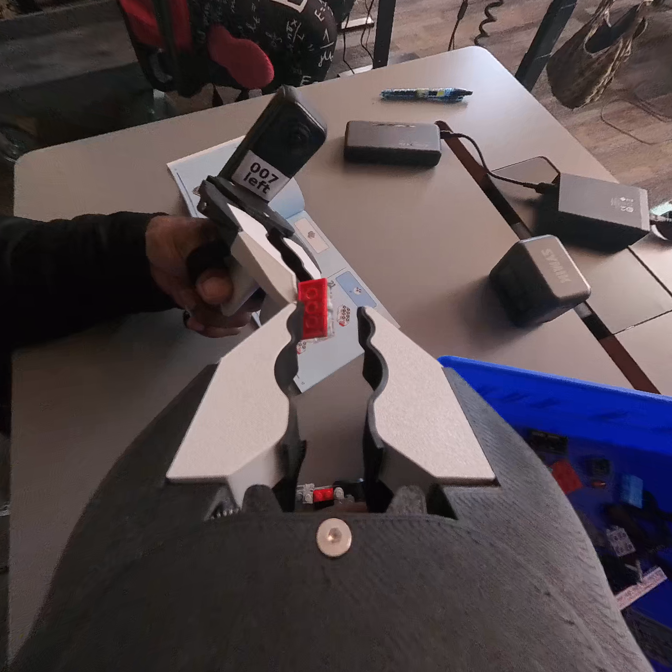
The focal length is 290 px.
Input: Report the depth value at the surface at (352, 228). No need to be exact. Tell me briefly.
Output: Estimated at 37 cm.
Input: Report the depth value at the surface at (145, 225). No need to be exact. Tell me briefly.
Output: Estimated at 24 cm.
Input: Report the depth value at the surface at (126, 507). No need to be exact. Tell me briefly.
Output: Estimated at 6 cm.
